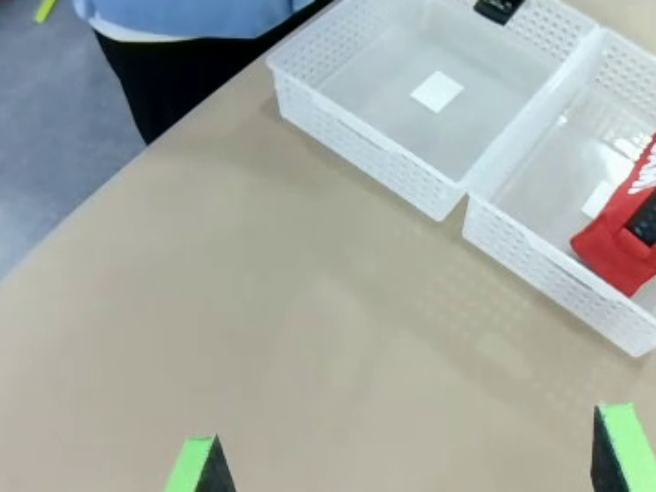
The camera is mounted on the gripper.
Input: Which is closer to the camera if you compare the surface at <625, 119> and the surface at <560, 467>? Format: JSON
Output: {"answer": "surface at <560, 467>"}
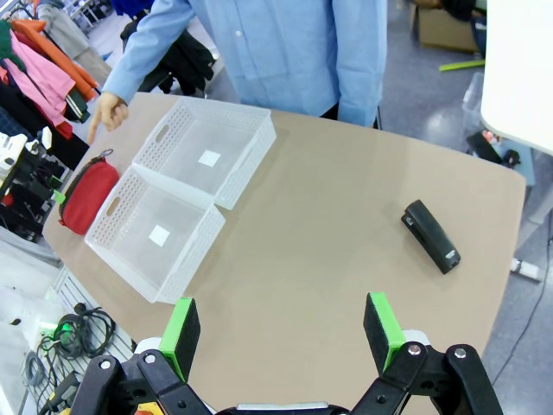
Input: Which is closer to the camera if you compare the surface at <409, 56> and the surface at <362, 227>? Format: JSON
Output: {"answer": "surface at <362, 227>"}
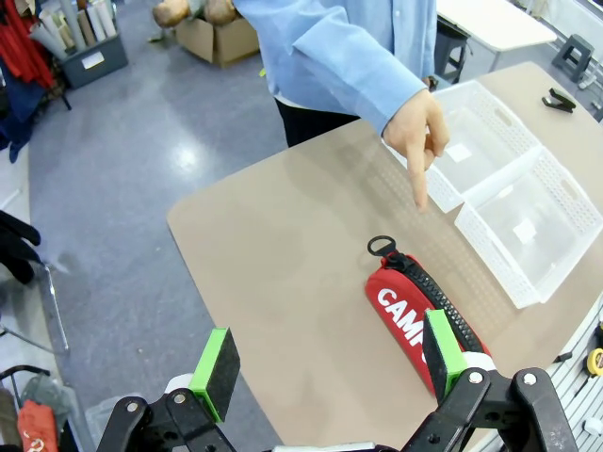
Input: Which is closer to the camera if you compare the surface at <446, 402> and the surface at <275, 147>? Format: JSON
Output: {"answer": "surface at <446, 402>"}
